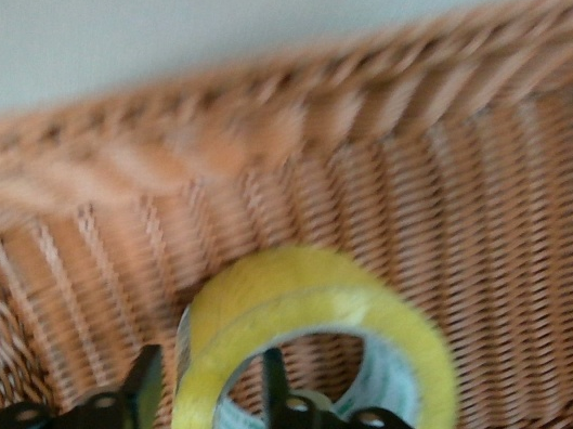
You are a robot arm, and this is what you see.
Need to align with the brown basket at (56,236): what's my horizontal and vertical correction?
Answer: 7.0 cm to the left, 5.5 cm up
How close are the fingertips to the tape at (283,294), distance-wise?
Answer: approximately 5.0 cm
Forward gap along the gripper's axis between gripper tips and the brown basket at (56,236)?
Answer: approximately 2.6 cm
